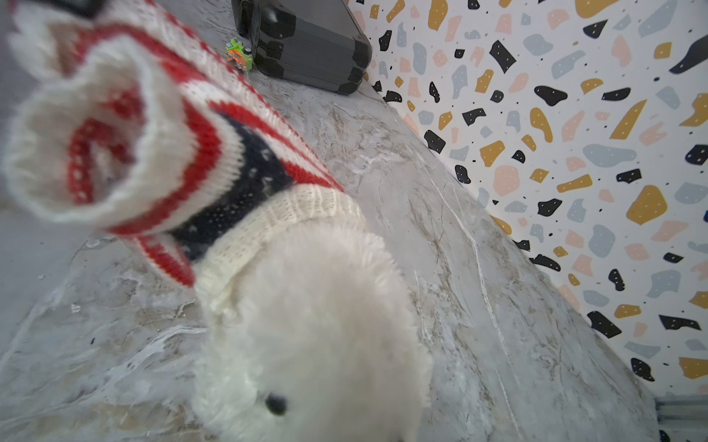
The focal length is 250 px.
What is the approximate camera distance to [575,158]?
45.7 centimetres

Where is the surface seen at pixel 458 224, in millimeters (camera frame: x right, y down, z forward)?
(209, 12, 475)

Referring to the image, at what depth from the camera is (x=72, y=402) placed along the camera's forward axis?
0.168 m

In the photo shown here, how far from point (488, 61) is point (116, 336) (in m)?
0.660

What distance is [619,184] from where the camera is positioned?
430mm

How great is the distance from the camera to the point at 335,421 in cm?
6.2

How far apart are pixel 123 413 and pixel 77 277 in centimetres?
10.7

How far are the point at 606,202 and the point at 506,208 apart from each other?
157 mm

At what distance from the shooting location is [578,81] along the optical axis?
422mm

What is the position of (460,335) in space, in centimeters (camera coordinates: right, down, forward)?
(15.3, 15.0, 33.9)

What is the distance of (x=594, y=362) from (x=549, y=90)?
1.509 feet

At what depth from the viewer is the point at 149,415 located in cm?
18.0

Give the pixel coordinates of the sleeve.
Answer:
(114,126)

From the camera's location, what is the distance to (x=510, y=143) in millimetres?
513

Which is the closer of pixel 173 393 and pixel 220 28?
pixel 173 393

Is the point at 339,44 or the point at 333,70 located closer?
the point at 339,44

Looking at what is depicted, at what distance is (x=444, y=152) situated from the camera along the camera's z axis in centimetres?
60.2

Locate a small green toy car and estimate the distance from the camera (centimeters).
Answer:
[239, 53], 40.5 centimeters
